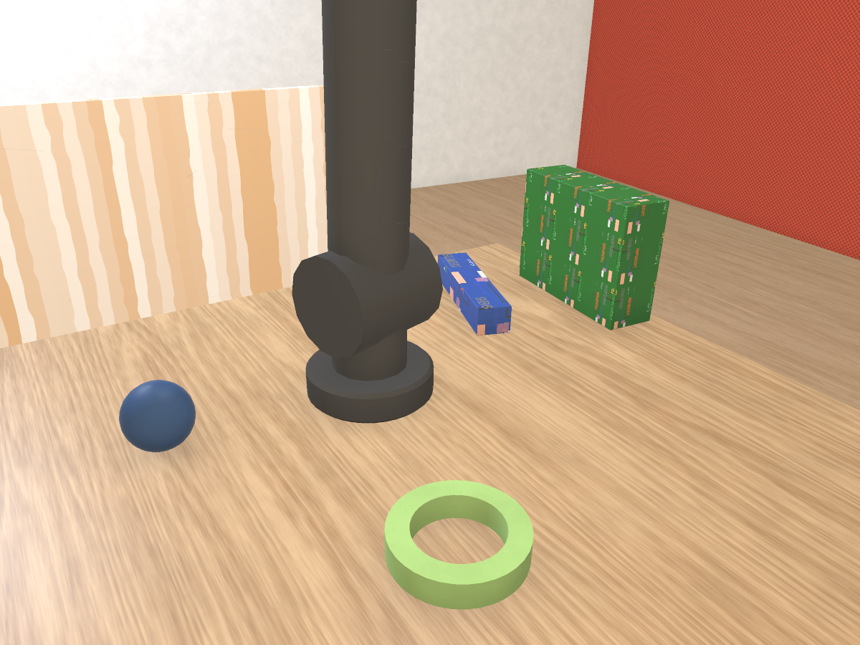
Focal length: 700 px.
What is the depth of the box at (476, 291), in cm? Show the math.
True size ~ 5.5 cm
Opposite edges: (456, 305), (490, 282)
Size in pixels = sqrt((490 - 456)**2 + (305 - 282)**2) = 41 px
Distance = focal length * true size / size in pixels = 700 * 5.5 / 41 = 93.9 cm
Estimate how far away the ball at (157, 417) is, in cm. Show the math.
True size ~ 6.5 cm
Opposite edges: (157, 380), (157, 451)
Size in pixels = 451 - 380 = 71 px
Distance = focal length * true size / size in pixels = 700 * 6.5 / 71 = 64.1 cm
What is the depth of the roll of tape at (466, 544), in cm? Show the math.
True size ~ 10.9 cm
Opposite edges: (385, 544), (532, 544)
Size in pixels = 532 - 385 = 147 px
Distance = focal length * true size / size in pixels = 700 * 10.9 / 147 = 51.9 cm
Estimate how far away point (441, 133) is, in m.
4.24
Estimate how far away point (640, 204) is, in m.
0.84
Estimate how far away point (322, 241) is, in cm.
139.5
